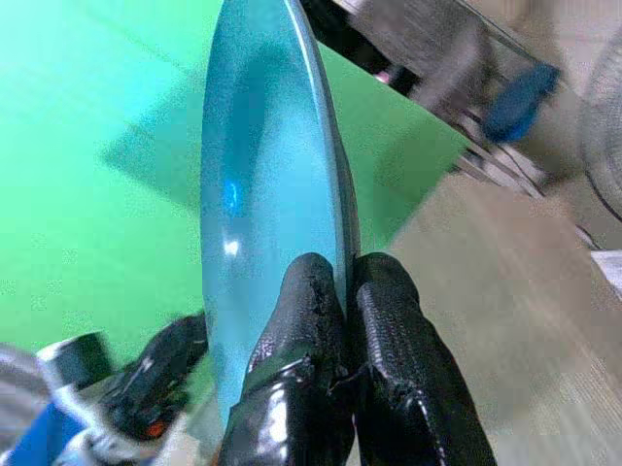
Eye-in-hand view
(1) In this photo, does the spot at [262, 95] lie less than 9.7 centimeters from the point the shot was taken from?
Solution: no
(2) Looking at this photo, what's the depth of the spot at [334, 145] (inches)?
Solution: Estimated at 3.2 inches.
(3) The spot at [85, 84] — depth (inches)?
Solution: Roughly 15.3 inches from the viewpoint.
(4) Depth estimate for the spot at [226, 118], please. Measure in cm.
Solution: It's 21.4 centimeters away.
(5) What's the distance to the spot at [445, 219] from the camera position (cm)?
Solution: Depth: 37.3 centimeters.
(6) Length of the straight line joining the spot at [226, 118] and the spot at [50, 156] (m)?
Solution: Close to 0.327 meters.
